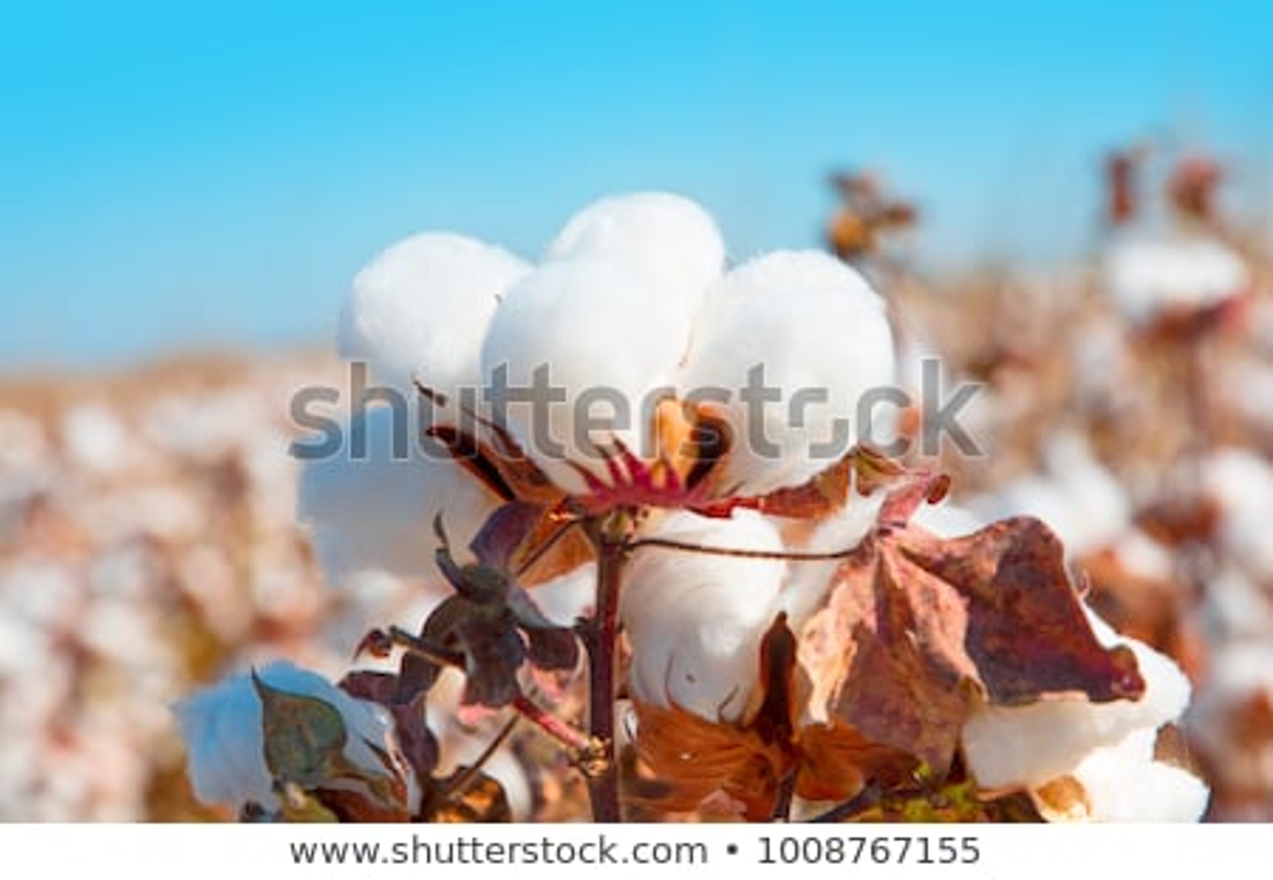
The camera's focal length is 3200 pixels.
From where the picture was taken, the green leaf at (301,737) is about 54 cm away.
